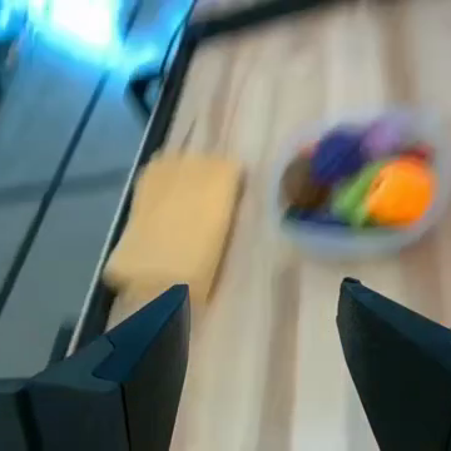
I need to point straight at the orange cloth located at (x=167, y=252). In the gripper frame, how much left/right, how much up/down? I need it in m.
Left 0.074 m / down 0.124 m.
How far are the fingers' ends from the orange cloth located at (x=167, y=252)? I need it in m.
0.354 m.
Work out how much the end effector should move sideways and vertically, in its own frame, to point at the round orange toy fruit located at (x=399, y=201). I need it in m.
Right 0.136 m / down 0.038 m.
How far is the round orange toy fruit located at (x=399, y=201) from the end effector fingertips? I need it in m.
0.270 m.
